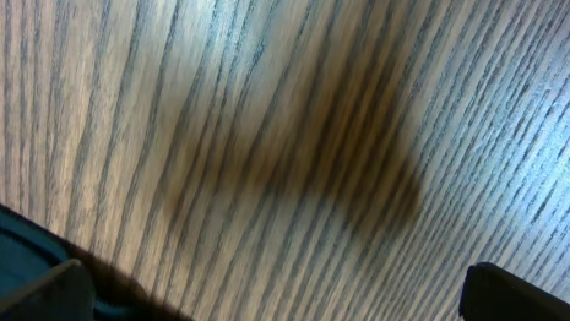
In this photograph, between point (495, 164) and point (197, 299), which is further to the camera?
point (197, 299)

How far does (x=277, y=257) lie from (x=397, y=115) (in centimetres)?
6.0

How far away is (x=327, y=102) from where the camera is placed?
108mm

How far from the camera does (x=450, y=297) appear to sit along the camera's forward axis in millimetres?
128

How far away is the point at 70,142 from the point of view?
4.91 inches

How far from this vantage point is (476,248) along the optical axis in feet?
0.39

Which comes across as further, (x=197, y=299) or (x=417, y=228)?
(x=197, y=299)

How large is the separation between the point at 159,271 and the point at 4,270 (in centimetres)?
6.2

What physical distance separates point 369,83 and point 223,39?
0.04 meters

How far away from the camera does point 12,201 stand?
0.451 ft

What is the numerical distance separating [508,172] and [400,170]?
0.03 meters

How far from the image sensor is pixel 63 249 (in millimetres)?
142

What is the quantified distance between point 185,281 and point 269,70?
8.0 centimetres

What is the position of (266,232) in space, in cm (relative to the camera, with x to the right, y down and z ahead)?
(-0.6, 2.3, 12.8)

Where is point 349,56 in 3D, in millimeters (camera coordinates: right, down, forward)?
(17, -27, 103)

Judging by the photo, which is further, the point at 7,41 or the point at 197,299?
the point at 197,299

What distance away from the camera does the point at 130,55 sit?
111 mm

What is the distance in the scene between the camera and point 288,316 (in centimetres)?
14.0

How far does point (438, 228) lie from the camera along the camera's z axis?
11.9 centimetres

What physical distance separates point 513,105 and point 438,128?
0.75 inches

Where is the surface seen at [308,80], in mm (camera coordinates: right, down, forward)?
(6, -22, 107)
